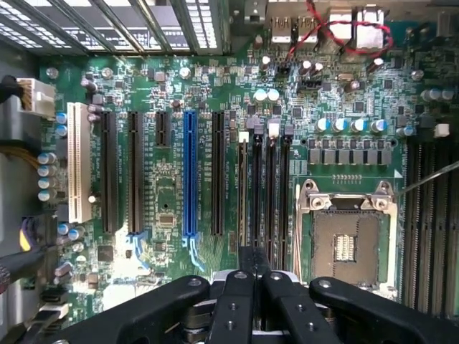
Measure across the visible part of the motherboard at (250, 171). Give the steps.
Physical size: about 26.7 cm
Edge pixels: (44, 186), (407, 160)
Apparent size = sqrt((407 - 44)^2 + (186 - 160)^2) = 364 px
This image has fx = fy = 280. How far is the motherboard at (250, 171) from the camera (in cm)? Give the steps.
Depth = focal length * physical size / apparent size = 280 * 26.7 / 364 = 20.5 cm
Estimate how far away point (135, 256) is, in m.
0.197
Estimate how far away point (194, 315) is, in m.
0.097
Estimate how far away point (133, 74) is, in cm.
20.7
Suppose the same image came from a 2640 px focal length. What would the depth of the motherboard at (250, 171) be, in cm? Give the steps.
Depth = focal length * physical size / apparent size = 2640 * 26.7 / 364 = 193.6 cm
